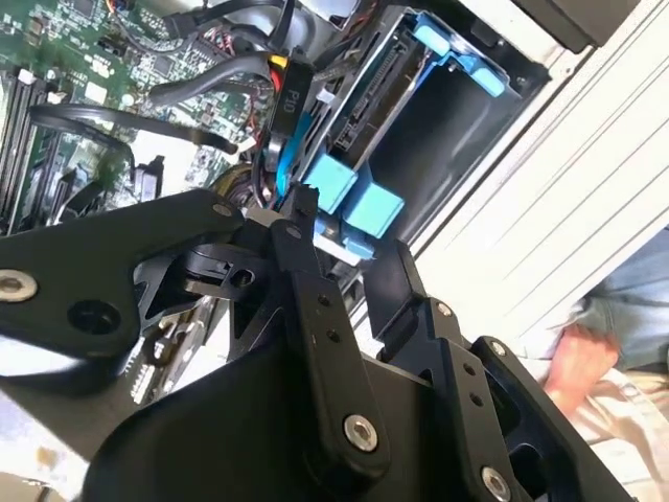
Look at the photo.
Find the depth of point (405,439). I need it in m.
0.075m.

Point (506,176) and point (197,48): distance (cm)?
28.0cm.

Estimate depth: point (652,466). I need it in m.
0.569m.

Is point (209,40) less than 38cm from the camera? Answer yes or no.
Yes.

